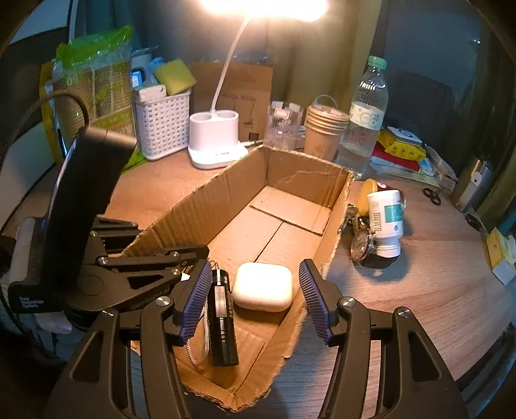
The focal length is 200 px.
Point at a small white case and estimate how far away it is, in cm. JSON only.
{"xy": [262, 287], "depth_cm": 15.7}
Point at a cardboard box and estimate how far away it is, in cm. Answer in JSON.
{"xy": [274, 207], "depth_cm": 26.1}
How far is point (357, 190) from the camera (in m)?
0.320
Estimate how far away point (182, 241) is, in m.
0.175
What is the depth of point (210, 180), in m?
0.189
